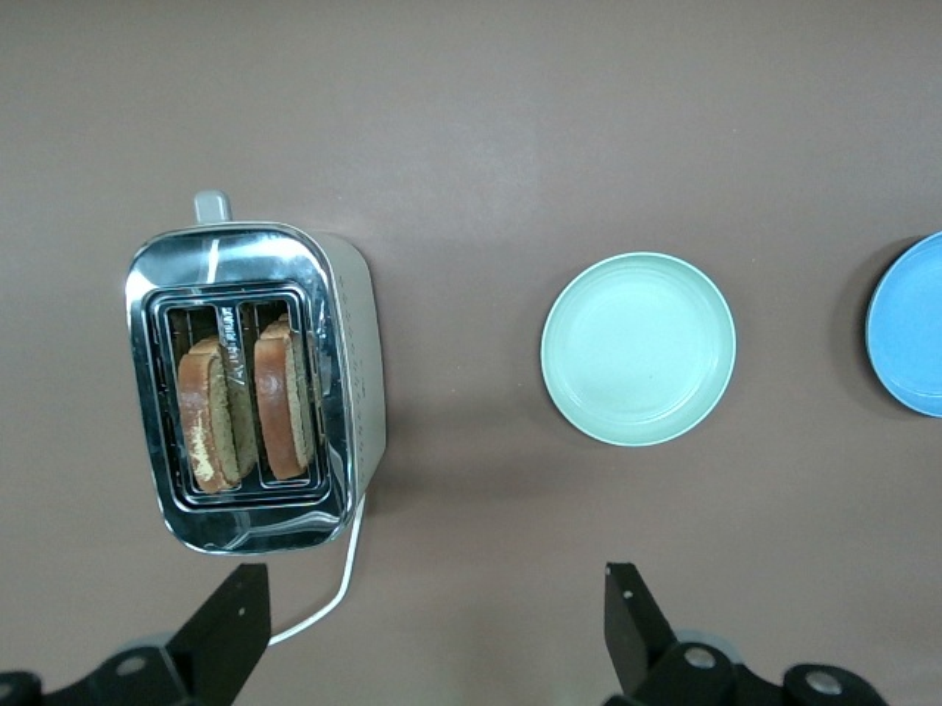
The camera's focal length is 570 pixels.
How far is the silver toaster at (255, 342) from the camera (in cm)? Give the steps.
Real size ≈ 24.6 cm
Opposite edges: (240, 222), (281, 549)
Size in the image = √((281 − 240)² + (549 − 222)²) = 330 px
Distance = focal length × real size ÷ size in the image = 570 × 24.6 ÷ 330 = 42.5 cm
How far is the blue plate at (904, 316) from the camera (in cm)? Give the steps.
Real size ≈ 15.5 cm
Opposite edges: (904, 253), (904, 403)
Size in the image = 403 − 253 = 150 px
Distance = focal length × real size ÷ size in the image = 570 × 15.5 ÷ 150 = 58.9 cm
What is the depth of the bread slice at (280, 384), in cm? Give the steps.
Real size ≈ 11.2 cm
Opposite edges: (273, 322), (292, 477)
Size in the image = √((292 − 273)² + (477 − 322)²) = 156 px
Distance = focal length × real size ÷ size in the image = 570 × 11.2 ÷ 156 = 40.9 cm
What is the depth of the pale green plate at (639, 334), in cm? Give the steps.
Real size ≈ 19.7 cm
Opposite edges: (542, 349), (735, 349)
Size in the image = 735 − 542 = 193 px
Distance = focal length × real size ÷ size in the image = 570 × 19.7 ÷ 193 = 58.2 cm
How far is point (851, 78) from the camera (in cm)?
55.9
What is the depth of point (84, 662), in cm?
64.3
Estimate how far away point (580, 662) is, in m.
0.65
